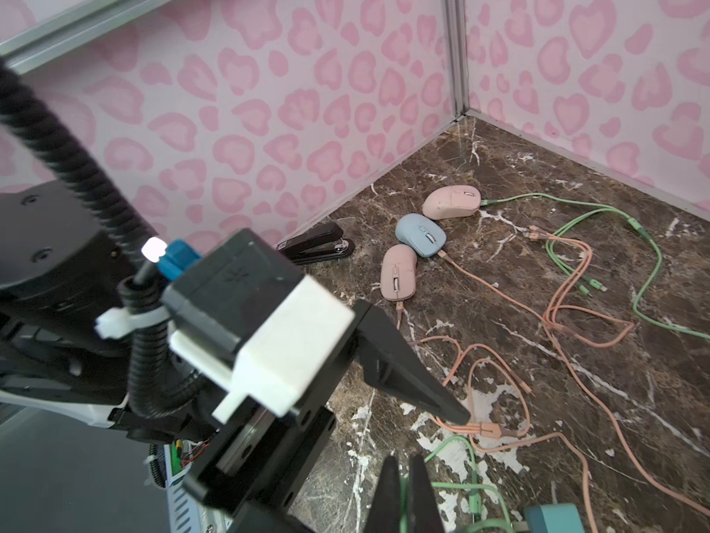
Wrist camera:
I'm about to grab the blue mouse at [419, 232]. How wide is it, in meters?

0.06 meters

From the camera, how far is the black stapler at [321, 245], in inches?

22 inches

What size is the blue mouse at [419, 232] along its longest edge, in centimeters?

9 centimeters

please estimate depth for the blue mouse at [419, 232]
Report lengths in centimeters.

52 centimeters

